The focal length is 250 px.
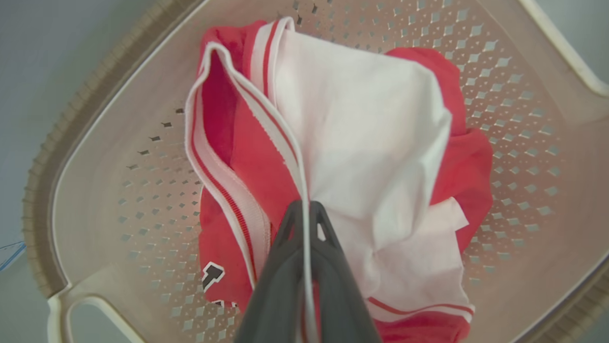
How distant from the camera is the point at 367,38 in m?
0.240

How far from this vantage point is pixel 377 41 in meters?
0.242

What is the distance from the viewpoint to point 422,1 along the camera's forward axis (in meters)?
0.248

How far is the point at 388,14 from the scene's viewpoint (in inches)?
9.58

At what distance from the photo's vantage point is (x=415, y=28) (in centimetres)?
24.8
